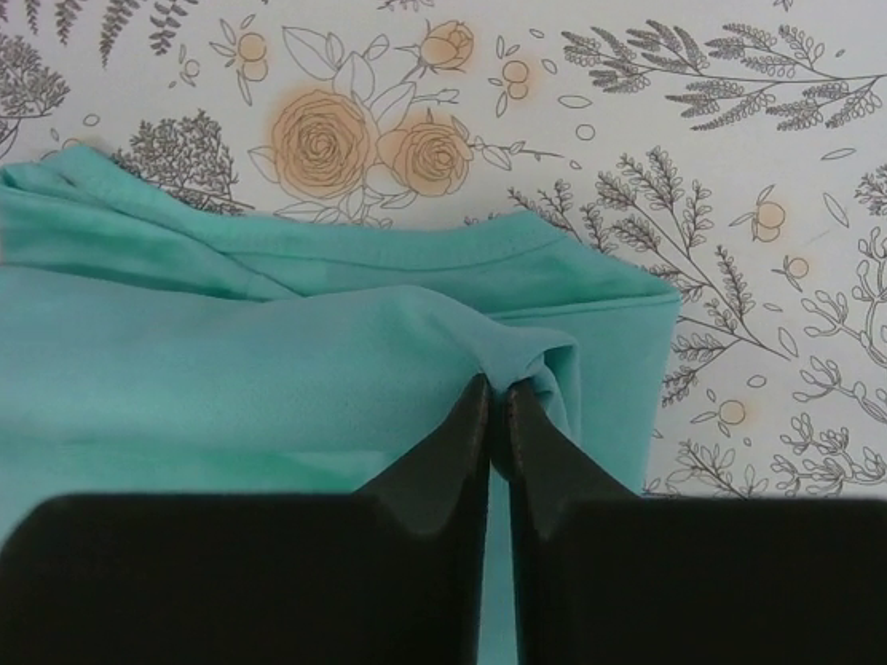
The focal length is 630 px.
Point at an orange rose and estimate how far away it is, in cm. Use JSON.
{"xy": [324, 133], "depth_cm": 22.6}
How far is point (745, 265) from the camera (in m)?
0.21
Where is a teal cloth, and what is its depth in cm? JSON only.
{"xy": [182, 348], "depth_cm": 19.3}
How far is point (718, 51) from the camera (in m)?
0.21
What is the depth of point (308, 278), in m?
0.22
